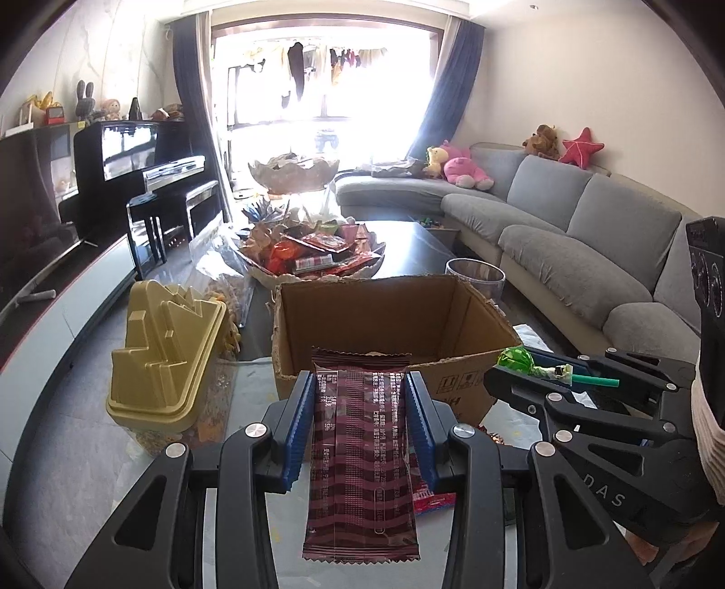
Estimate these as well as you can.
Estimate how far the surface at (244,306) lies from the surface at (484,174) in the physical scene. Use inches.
87.6
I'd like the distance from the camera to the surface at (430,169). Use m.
2.135
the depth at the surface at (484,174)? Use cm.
196.8
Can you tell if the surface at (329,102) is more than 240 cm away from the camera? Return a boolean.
True
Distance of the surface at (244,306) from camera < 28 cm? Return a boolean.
False
